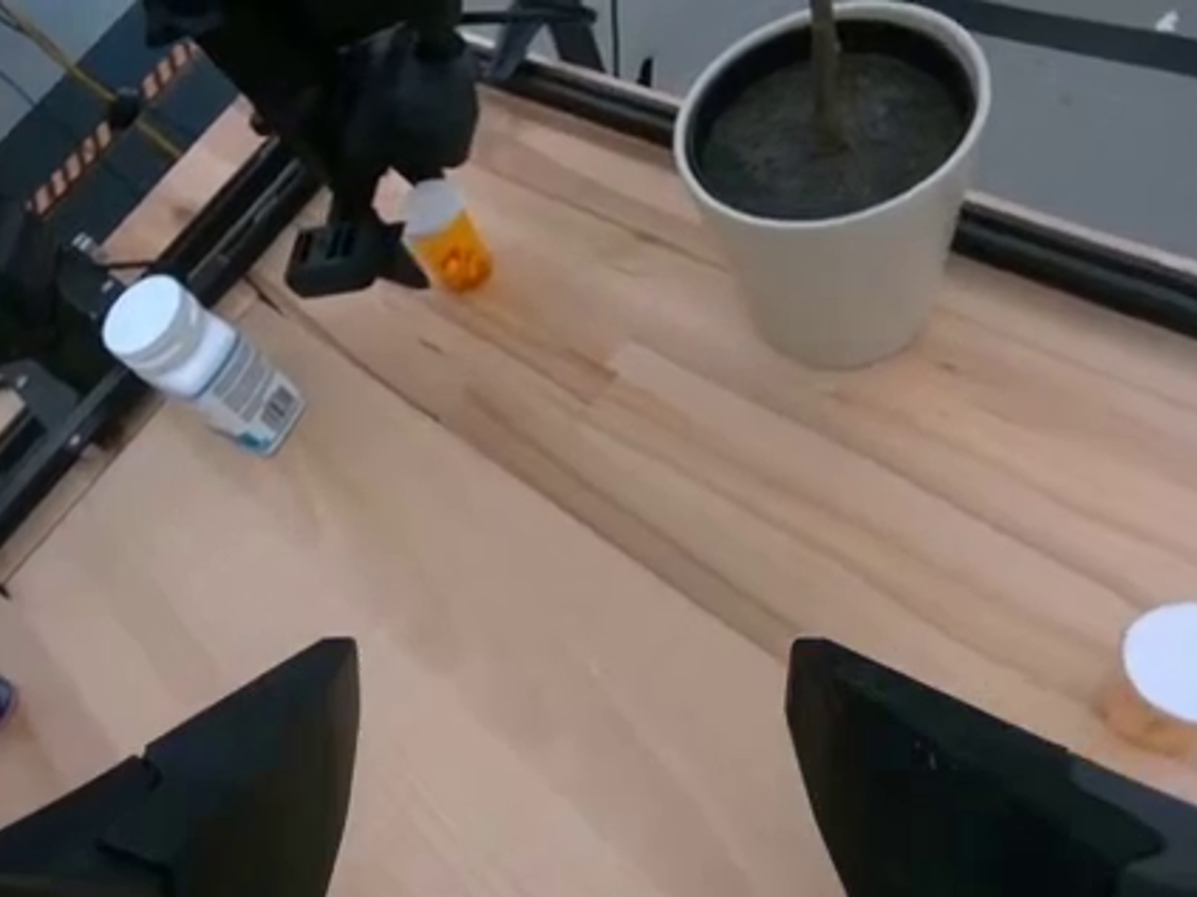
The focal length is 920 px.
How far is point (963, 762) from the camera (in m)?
0.074
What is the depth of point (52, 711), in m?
0.617
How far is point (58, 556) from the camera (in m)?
0.455
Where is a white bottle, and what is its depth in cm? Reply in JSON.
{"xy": [185, 352], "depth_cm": 37.6}
